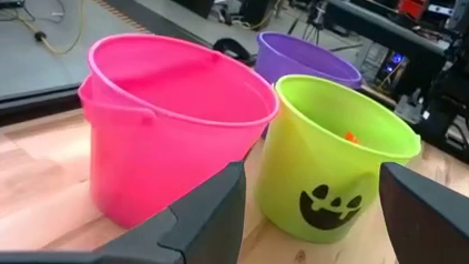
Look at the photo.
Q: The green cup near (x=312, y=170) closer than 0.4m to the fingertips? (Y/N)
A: Y
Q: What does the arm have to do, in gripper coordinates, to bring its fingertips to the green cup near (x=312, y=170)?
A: right by 0.014m / down by 0.088m / forward by 0.165m
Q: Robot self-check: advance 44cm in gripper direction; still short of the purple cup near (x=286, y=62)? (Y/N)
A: N
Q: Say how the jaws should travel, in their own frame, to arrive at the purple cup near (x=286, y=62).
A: left by 0.005m / down by 0.031m / forward by 0.321m
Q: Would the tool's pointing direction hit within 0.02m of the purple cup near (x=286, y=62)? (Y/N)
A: N
